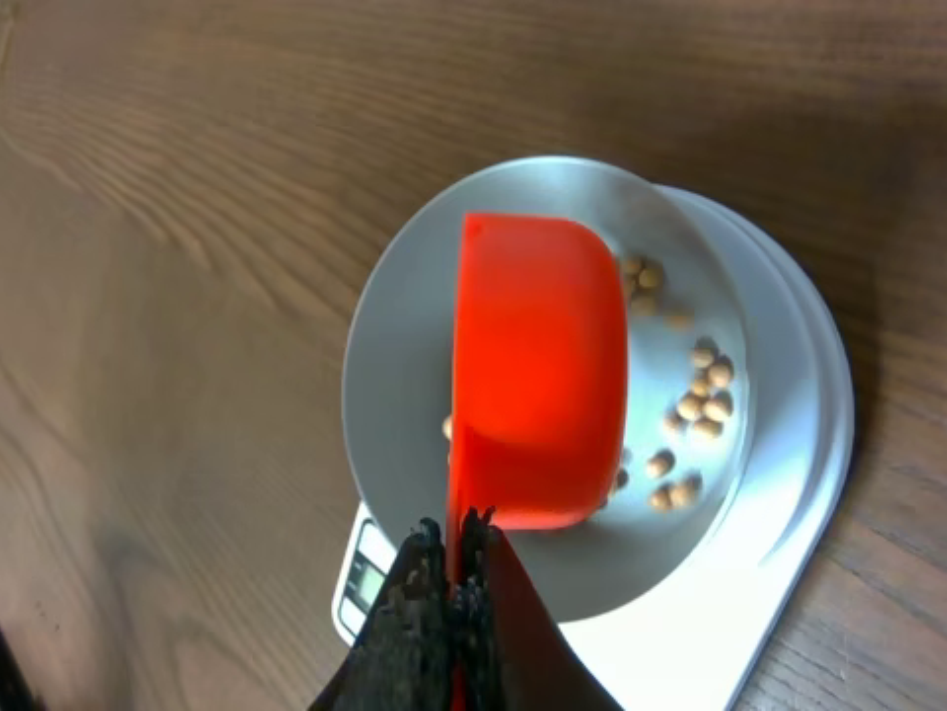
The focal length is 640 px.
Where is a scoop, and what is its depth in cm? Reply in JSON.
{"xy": [541, 305], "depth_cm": 10.6}
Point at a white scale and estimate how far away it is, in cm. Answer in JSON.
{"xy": [667, 650], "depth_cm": 19.3}
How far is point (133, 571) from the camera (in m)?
0.429
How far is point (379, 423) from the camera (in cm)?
20.4
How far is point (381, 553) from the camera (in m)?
0.268
